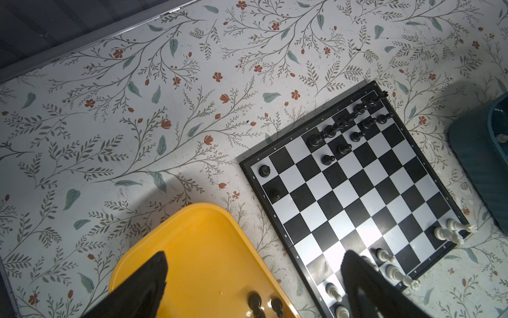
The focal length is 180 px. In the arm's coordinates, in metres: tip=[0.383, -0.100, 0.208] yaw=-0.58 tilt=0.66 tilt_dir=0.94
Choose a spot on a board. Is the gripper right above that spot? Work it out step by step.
Board: pixel (357, 192)
Where the gripper would land: (247, 217)
Offset right in the image ≈ 0.178 m
Offset up in the image ≈ 0.035 m
Image right, in the arm's axes = (cos(yaw), sin(yaw)) = (cos(-0.58), sin(-0.58)) = (0.836, -0.548)
Image up, in the arm's axes = (-sin(yaw), cos(yaw)) = (0.548, 0.836)
Move = offset right * image right + offset up * image up = 0.178 * (0.836, -0.548) + 0.035 * (0.548, 0.836) = (0.168, -0.068) m
Goal = tip + move = (0.383, -0.100) + (0.168, -0.068) = (0.551, -0.168) m
Length of the move = sqrt(0.168^2 + (-0.068)^2) = 0.181 m
Lined up (within 0.02 m)? 0.181 >= 0.02, so no
